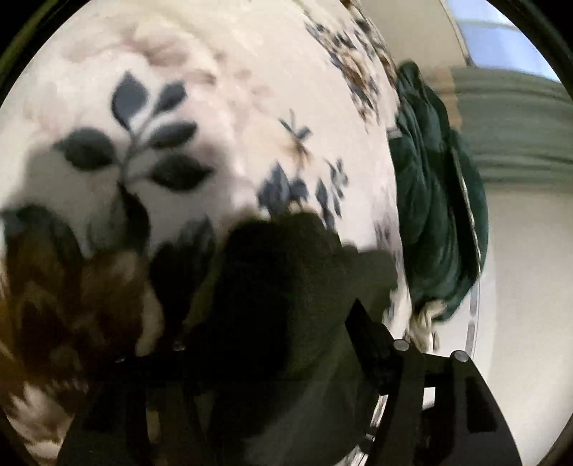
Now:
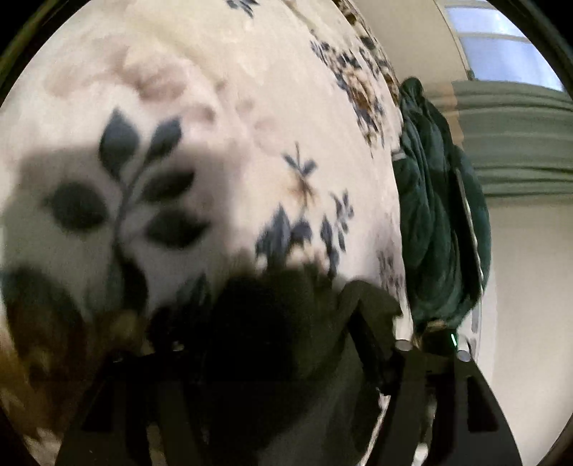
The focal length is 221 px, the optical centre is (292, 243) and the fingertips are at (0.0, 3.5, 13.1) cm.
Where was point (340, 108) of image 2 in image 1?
[334, 84]
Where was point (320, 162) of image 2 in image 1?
[315, 129]
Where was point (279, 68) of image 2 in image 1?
[275, 45]
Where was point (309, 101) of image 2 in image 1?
[303, 75]
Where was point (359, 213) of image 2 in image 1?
[354, 182]
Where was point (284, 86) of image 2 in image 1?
[280, 60]
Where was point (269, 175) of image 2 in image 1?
[266, 134]
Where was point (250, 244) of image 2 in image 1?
[250, 193]
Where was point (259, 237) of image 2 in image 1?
[258, 187]
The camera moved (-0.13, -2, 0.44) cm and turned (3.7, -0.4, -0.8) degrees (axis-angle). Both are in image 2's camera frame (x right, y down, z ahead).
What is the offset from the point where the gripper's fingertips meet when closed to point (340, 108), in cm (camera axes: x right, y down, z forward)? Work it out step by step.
Match in image 1: (334, 84)
Lens distortion: too large to triangulate
Depth ≈ 21.9 cm
Right of the camera ≈ 5.7 cm
Down from the camera ≈ -15.8 cm
From the fingertips = (right, down, depth) - fingertips = (5.7, -15.8, 21.9) - (0.0, 3.5, 13.1) = (5.7, -19.3, 8.8) cm
Between the fingers? no
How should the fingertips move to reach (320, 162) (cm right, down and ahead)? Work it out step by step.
Match in image 1: (315, 129)
Lens distortion: too large to triangulate
Depth ≈ 17.7 cm
Right of the camera ≈ 2.4 cm
Down from the camera ≈ -6.9 cm
From the fingertips = (right, down, depth) - fingertips = (2.4, -6.9, 17.7) - (0.0, 3.5, 13.1) = (2.4, -10.4, 4.6) cm
Between the fingers? no
